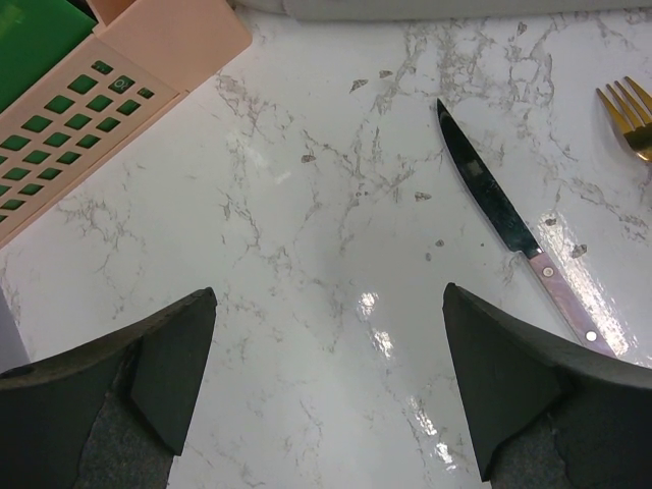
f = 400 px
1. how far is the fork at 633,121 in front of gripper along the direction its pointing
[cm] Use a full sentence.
The gripper's remaining advance to be level with the fork at 633,121 is 12.9 centimetres.
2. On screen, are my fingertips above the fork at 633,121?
No.
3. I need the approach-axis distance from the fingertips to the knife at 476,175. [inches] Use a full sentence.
The fingertips would come level with the knife at 476,175 after a forward move of 4.7 inches.
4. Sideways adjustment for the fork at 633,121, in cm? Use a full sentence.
The sideways correction needed to align the end effector with the fork at 633,121 is 18.4 centimetres right.
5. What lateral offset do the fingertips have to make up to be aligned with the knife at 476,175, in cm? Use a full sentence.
Taken left-right from the claw, the knife at 476,175 is located 9.6 centimetres right.
